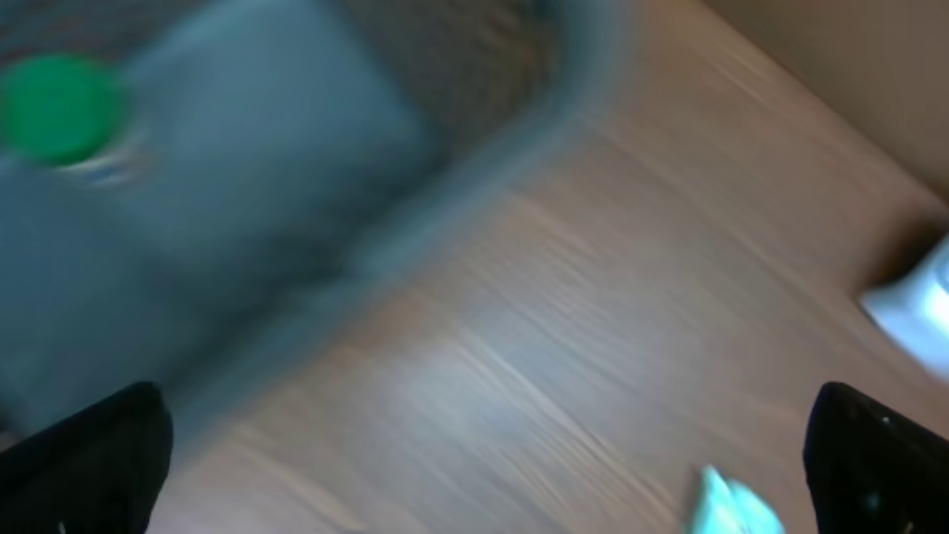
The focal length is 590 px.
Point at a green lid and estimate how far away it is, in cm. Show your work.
Position in the image: (61, 104)
Edge pixels: (59, 55), (59, 164)
Apparent size = 164 - 55 = 109 px
True size ≈ 6.8 cm
Distance = focal length · true size / apparent size = 590 · 6.8 / 109 = 36.8 cm
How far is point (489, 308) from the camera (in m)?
0.485
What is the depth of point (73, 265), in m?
0.423
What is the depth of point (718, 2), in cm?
56.4
